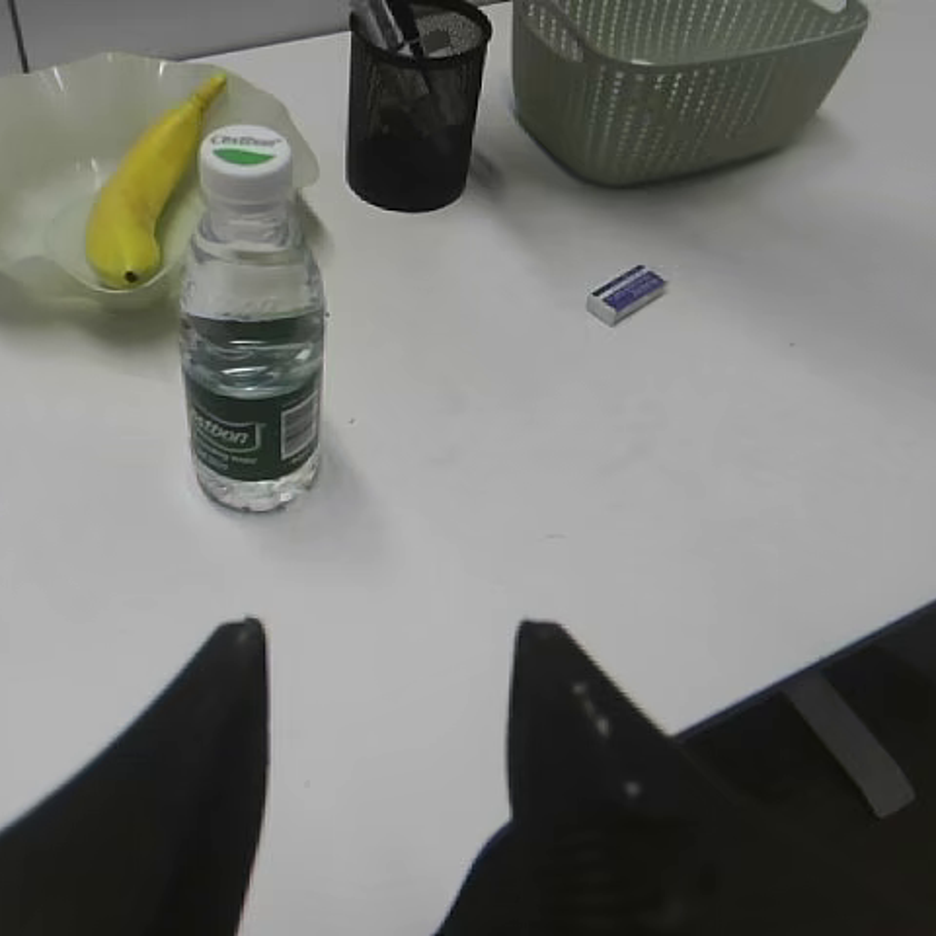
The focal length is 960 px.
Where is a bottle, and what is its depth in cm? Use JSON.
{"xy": [252, 301], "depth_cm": 34.6}
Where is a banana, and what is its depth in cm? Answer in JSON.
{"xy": [121, 244], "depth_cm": 46.1}
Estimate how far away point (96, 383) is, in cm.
47.8
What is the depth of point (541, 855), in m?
0.102
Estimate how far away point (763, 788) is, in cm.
110.6
